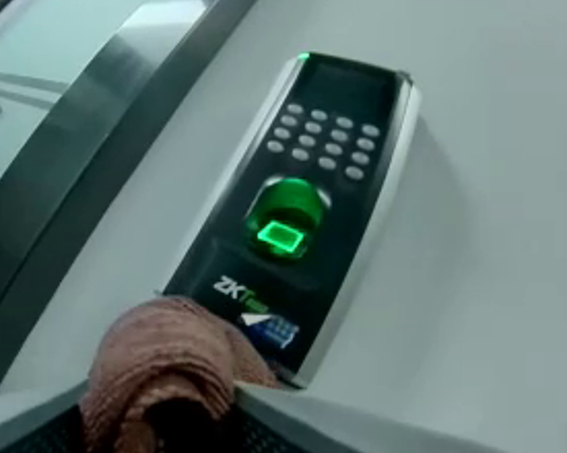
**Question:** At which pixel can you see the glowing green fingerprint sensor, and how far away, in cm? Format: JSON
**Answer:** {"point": [289, 219], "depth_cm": 14.9}

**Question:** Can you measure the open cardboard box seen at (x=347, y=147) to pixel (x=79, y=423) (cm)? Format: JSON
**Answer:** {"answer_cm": null}

